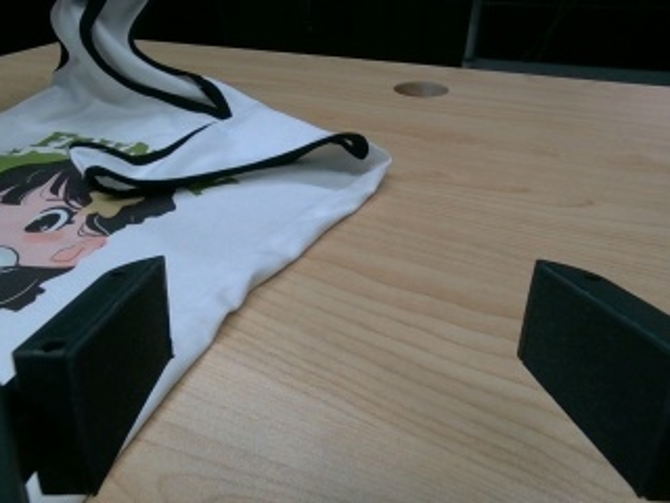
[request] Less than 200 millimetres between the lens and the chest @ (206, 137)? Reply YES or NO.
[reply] NO
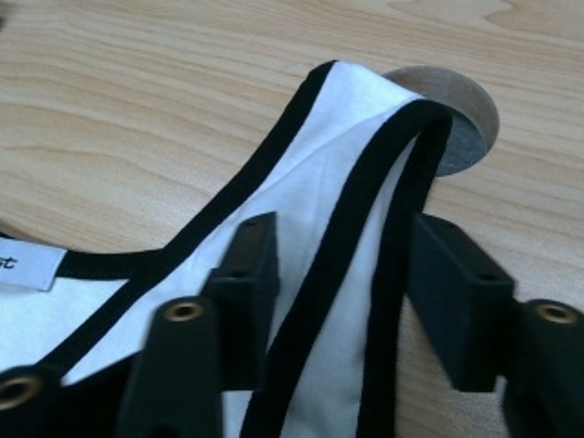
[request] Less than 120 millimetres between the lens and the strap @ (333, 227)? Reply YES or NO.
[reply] YES
